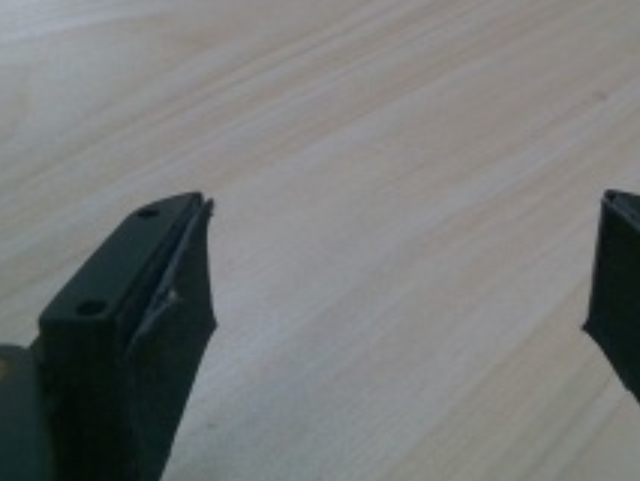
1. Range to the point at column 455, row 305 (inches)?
7.1 in
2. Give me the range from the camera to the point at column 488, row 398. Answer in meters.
0.167 m
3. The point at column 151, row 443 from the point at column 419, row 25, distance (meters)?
0.202 m
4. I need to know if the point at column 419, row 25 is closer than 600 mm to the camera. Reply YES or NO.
YES
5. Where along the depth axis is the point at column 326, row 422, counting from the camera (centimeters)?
15.5 cm
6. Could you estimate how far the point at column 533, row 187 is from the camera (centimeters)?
20.9 cm
